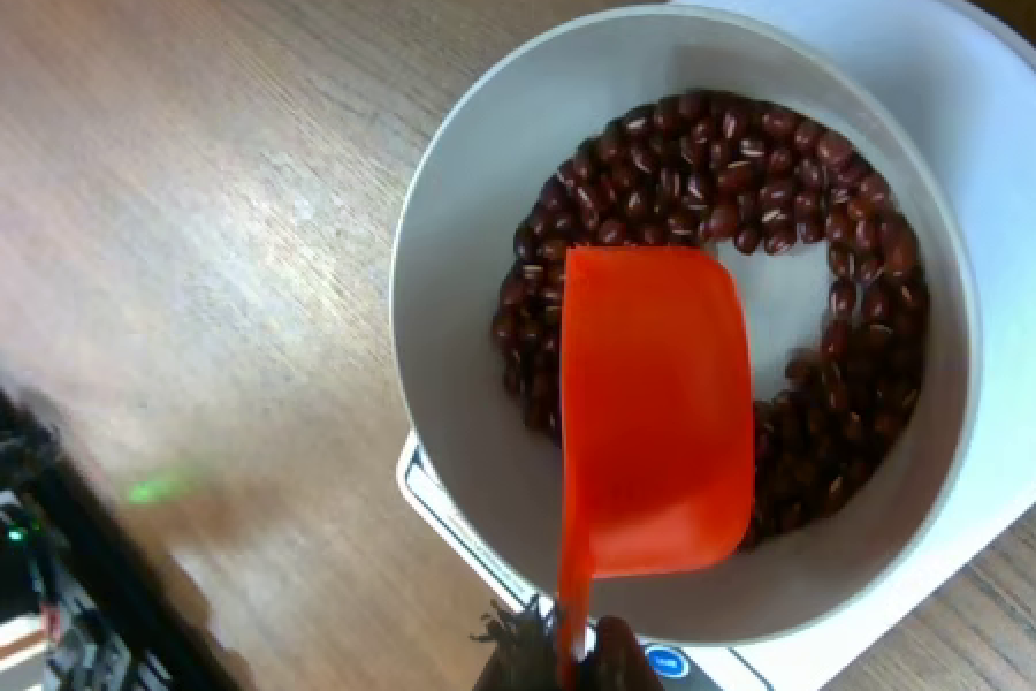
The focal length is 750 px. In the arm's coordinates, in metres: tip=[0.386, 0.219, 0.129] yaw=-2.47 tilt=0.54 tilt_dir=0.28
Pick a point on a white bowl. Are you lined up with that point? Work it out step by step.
White bowl: at (638, 54)
Where the gripper would land: (769, 459)
Offset right in the picture ≈ -0.023 m
Offset up in the picture ≈ 0.083 m
Picture right, in the arm's axes = (cos(yaw), sin(yaw)) = (cos(-2.47), sin(-2.47)) = (-0.783, -0.622)
Picture up, in the arm's axes = (-sin(yaw), cos(yaw)) = (0.622, -0.783)
Move = offset right × picture right + offset up × picture up = -0.023 × (-0.783, -0.622) + 0.083 × (0.622, -0.783) = (0.070, -0.051) m
New position = tip + move = (0.386, 0.219) + (0.070, -0.051) = (0.456, 0.168) m
Length of the move = √(0.070² + (-0.051)²) = 0.087 m
Lined up (within 0.02 m)? 0.087 ≥ 0.02, so no
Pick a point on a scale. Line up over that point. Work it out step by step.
Scale: at (981, 100)
Where the gripper would land: (769, 459)
Offset right in the picture ≈ 0.034 m
Offset up in the picture ≈ 0.075 m
Picture right, in the arm's axes = (cos(yaw), sin(yaw)) = (cos(-2.47), sin(-2.47)) = (-0.783, -0.622)
Picture up, in the arm's axes = (-sin(yaw), cos(yaw)) = (0.622, -0.783)
Move = offset right × picture right + offset up × picture up = 0.034 × (-0.783, -0.622) + 0.075 × (0.622, -0.783) = (0.020, -0.080) m
New position = tip + move = (0.386, 0.219) + (0.020, -0.080) = (0.406, 0.139) m
Length of the move = √(0.020² + (-0.080)²) = 0.082 m
Lined up already (within 0.02 m)? 0.082 ≥ 0.02, so no
